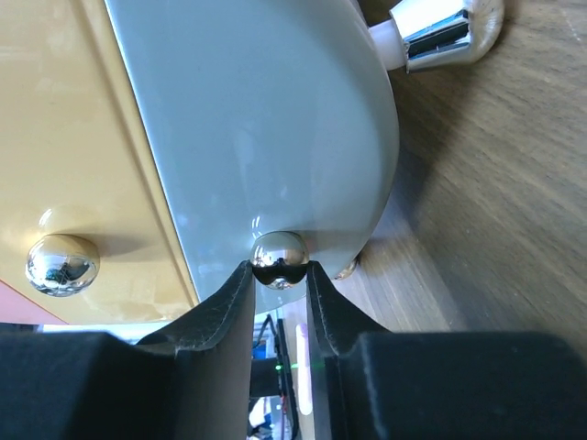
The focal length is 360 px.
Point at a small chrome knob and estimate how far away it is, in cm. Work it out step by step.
Pixel: (61, 261)
Edge pixels: (62, 235), (62, 296)
Size in the image = 296 − 235 = 61 px
Real size ≈ 2.2 cm
Depth = focal length × real size ÷ size in the image = 360 × 2.2 ÷ 61 = 13.0 cm
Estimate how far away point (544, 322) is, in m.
0.089
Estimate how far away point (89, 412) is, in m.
0.033
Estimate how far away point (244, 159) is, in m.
0.105
